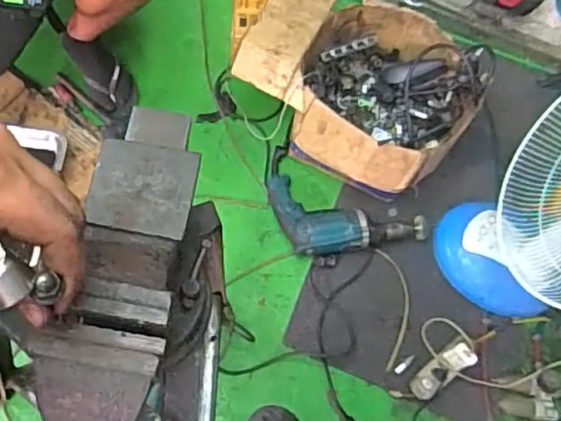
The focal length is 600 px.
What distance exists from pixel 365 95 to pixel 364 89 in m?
0.021

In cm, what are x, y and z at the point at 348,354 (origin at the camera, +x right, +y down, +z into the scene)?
(13.3, 28.8, 122.8)

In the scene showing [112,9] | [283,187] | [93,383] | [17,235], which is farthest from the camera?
[283,187]

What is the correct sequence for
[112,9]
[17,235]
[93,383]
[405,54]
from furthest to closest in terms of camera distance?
[405,54] > [112,9] > [93,383] > [17,235]

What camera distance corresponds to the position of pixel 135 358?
0.319 m

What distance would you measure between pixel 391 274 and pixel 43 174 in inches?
44.10

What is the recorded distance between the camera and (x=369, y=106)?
133.8cm

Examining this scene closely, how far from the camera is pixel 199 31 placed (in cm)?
159.1

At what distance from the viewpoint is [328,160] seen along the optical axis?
1307mm

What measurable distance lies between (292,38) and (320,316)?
584 mm

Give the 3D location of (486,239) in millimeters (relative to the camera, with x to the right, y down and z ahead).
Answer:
(431, 61, 1345)

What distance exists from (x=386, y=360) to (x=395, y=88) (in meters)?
0.586

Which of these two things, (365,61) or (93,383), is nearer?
(93,383)

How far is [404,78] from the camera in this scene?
136.7 cm

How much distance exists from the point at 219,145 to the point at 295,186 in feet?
0.662

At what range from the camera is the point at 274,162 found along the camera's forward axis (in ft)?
4.566

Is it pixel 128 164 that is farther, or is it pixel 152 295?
pixel 128 164

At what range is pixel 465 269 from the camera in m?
1.355

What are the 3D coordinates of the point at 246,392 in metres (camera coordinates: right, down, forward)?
(-0.068, 0.356, 1.174)

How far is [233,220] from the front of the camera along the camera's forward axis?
1314mm

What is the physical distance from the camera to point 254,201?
4.435 feet

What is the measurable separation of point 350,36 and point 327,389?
30.34 inches

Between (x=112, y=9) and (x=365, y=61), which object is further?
(x=365, y=61)
